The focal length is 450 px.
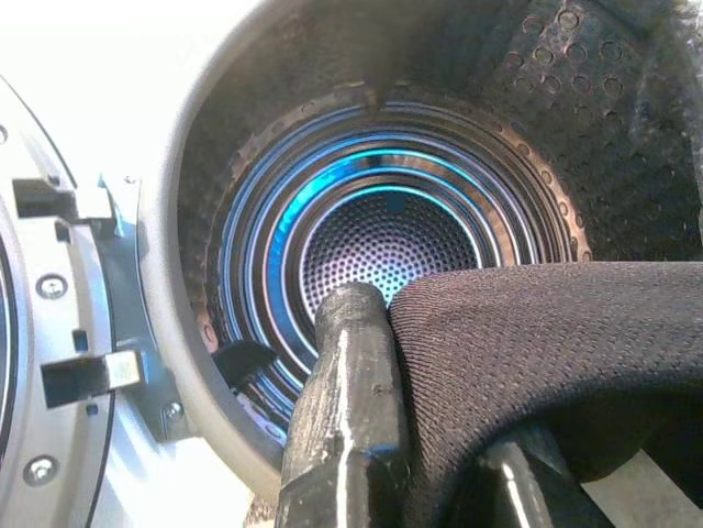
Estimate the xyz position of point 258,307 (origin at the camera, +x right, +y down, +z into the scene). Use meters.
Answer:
(-0.145, 0.069, 0.704)

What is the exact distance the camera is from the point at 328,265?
2.522ft

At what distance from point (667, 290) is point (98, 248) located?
0.254 m

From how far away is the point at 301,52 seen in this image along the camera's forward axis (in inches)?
18.21

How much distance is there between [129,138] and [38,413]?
172 millimetres

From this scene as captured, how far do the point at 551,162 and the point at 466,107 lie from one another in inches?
6.16

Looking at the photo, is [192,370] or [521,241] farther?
[521,241]

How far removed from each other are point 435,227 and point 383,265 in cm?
11.3

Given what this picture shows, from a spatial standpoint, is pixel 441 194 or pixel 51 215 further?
pixel 441 194

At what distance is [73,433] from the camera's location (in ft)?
0.674

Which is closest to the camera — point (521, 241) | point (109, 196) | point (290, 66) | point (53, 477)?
point (53, 477)

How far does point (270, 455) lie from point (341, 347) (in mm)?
200

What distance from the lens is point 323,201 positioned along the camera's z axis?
77.3 centimetres

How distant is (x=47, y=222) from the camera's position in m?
0.226

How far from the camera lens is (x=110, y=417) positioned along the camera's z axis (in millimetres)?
215

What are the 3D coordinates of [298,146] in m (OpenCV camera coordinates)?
(-0.085, -0.193, 0.730)

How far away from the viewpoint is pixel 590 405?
6.0 centimetres

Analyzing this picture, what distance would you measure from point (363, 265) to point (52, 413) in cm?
59.2

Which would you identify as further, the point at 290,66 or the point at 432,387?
the point at 290,66

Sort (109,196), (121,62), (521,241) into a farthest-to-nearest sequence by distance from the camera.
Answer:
(521,241), (121,62), (109,196)

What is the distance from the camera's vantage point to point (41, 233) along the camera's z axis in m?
0.222

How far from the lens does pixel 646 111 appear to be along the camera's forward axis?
1.306 feet

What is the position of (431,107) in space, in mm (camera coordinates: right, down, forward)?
(132, -253, 711)
